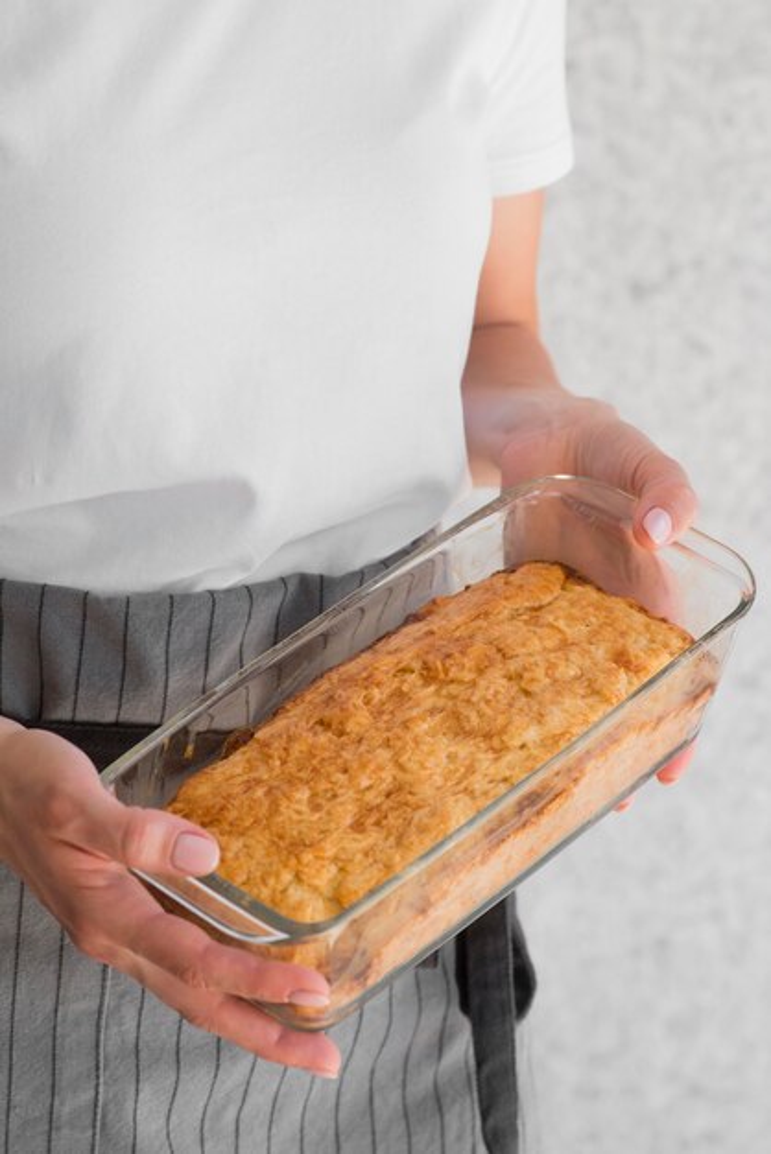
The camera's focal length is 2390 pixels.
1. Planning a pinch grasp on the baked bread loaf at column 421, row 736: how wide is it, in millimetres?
The baked bread loaf at column 421, row 736: about 100 mm.
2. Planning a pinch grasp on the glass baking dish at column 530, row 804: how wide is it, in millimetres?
The glass baking dish at column 530, row 804: about 126 mm.
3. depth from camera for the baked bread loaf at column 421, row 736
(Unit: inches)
Somewhere near 35.2 in.
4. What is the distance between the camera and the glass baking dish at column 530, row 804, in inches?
Approximately 34.2 in.
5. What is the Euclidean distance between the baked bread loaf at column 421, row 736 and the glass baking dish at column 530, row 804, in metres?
I get 0.052 m.
